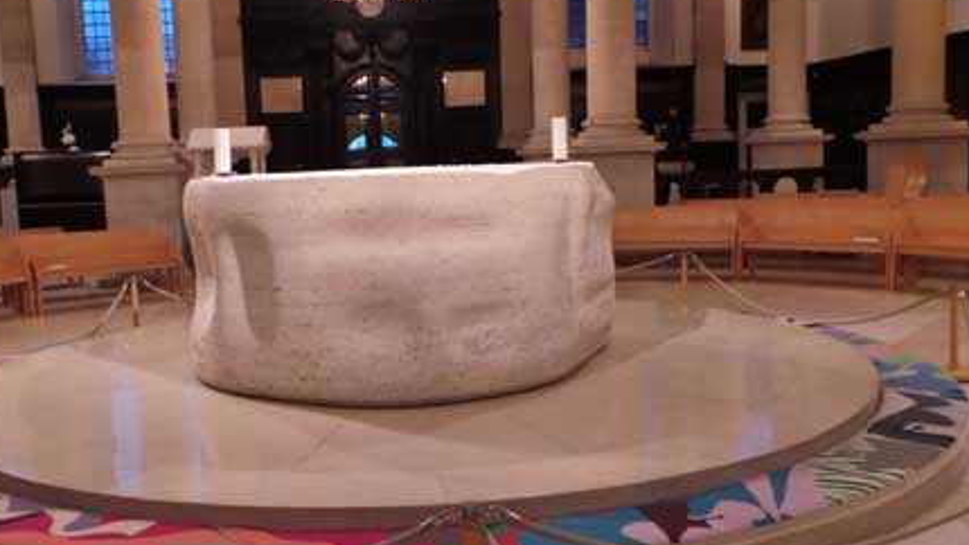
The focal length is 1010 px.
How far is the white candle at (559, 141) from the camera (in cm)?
621.5
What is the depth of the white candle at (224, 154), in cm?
584.0
